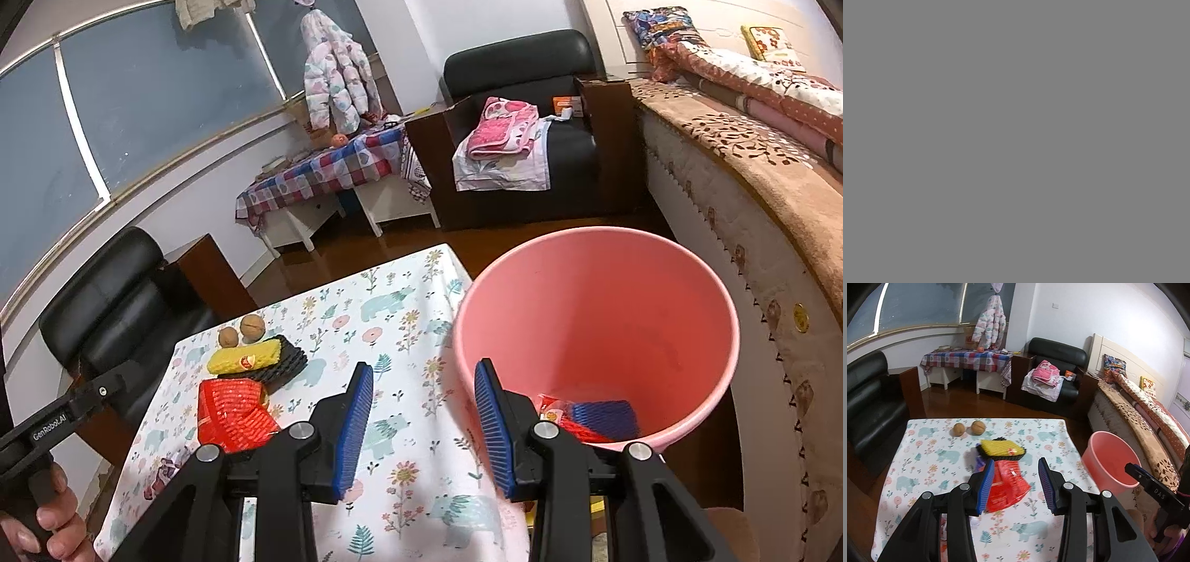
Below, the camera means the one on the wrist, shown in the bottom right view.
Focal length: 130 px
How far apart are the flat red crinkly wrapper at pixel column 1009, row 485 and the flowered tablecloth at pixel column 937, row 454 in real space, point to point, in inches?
7.7 inches.
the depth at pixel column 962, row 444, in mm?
312 millimeters.
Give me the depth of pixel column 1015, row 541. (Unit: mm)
161 millimeters.
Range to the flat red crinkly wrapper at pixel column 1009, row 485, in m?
0.200 meters.
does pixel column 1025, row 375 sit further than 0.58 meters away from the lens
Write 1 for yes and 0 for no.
1
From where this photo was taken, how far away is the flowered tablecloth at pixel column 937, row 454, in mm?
271 millimeters.
